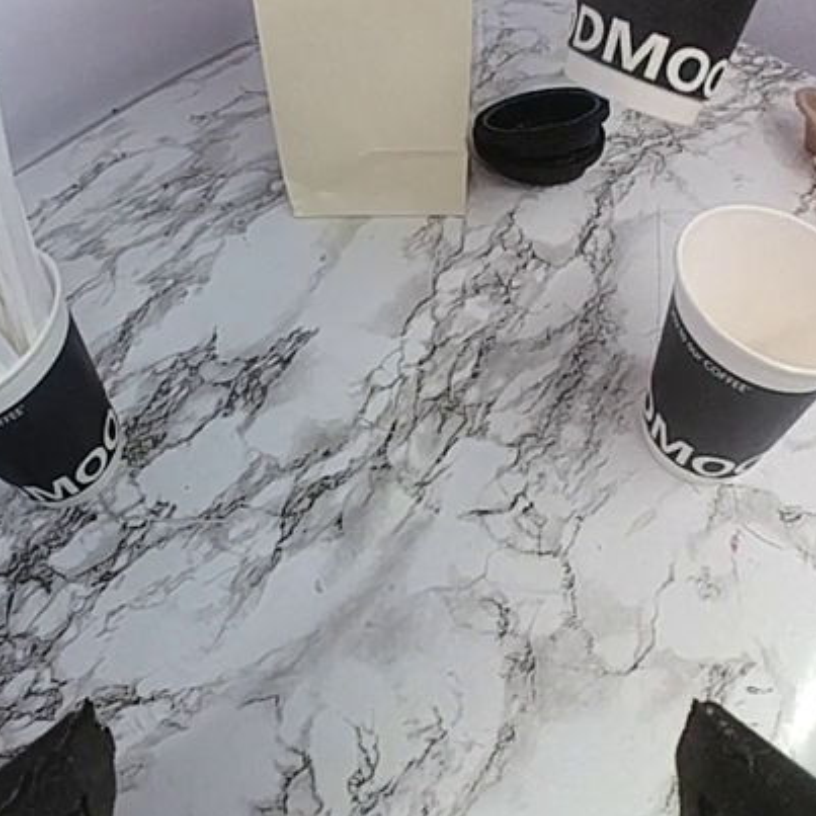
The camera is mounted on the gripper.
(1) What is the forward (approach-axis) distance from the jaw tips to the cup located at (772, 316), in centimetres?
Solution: The cup located at (772, 316): 19.9 cm.
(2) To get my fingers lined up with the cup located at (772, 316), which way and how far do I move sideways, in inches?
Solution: Maybe 6.7 in right.
